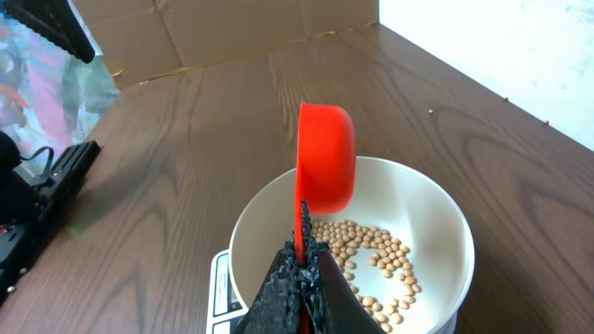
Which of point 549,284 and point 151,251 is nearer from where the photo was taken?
point 549,284

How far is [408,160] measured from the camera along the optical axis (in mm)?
409

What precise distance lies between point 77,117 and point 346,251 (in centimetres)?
103.6

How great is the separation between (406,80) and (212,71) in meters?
0.53

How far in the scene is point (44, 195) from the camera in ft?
1.54

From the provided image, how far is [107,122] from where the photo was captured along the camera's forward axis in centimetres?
72.2

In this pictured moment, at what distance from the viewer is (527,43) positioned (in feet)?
1.34

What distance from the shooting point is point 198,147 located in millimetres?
548

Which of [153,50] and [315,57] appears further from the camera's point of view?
[153,50]

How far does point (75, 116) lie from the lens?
3.134ft

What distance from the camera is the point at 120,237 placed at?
40.7 centimetres

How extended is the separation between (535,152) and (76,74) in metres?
1.11

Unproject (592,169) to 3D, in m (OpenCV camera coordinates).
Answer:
(0.337, 0.004, 0.337)

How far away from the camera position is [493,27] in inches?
18.32

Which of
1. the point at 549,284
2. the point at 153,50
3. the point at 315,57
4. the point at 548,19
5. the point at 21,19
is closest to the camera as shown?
the point at 21,19

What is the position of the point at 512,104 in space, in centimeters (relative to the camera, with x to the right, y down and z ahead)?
(33.8, -9.4, 46.0)

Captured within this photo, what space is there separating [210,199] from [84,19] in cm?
72.9
